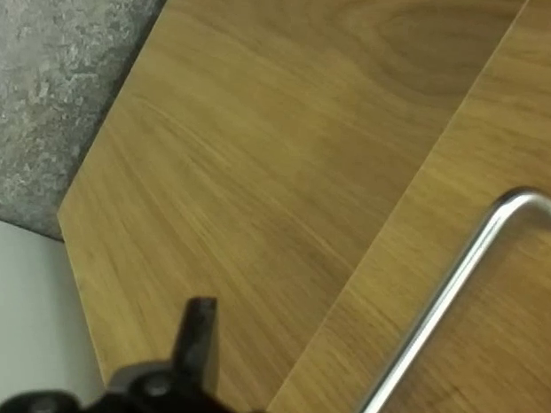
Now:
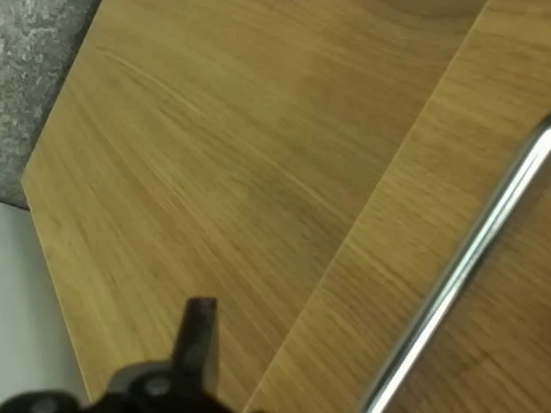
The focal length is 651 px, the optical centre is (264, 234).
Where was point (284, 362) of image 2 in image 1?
[290, 391]
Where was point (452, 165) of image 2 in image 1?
[436, 226]
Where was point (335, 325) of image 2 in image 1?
[334, 360]
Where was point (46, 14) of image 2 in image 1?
[88, 61]
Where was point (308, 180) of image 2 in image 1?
[319, 230]
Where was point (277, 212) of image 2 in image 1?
[290, 257]
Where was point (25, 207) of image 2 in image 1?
[60, 239]
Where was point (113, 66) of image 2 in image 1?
[148, 113]
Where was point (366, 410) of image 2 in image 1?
out of view
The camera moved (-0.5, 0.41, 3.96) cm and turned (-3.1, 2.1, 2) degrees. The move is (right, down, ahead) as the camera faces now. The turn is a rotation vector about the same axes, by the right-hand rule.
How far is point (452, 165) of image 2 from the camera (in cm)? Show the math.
Match in image 1: (436, 226)
Lens distortion: small
Without the rotation = (436, 226) rotated by (3.1, -2.1, -2) degrees = (410, 185)
Shift in x = 410 - 452 = -42 px
Pixels from centre = 410 - 264 = 146 px
Depth = (focal length * move right - pixels from centre * move ahead) / shift = (651 * (-0.5) - 146 * 3.96) / (-42) = (-325.5 - 578.16) / (-42) = -903.66 / (-42) = 21.5 cm
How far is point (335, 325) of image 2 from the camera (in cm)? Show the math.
Match in image 1: (334, 360)
Lens distortion: small
Without the rotation = (334, 360) rotated by (3.1, -2.1, -2) degrees = (313, 321)
Shift in x = 313 - 335 = -22 px
Pixels from centre = 313 - 264 = 49 px
Depth = (focal length * move right - pixels from centre * move ahead) / shift = (651 * (-0.5) - 49 * 3.96) / (-22) = (-325.5 - 194.04) / (-22) = -519.54 / (-22) = 23.6 cm
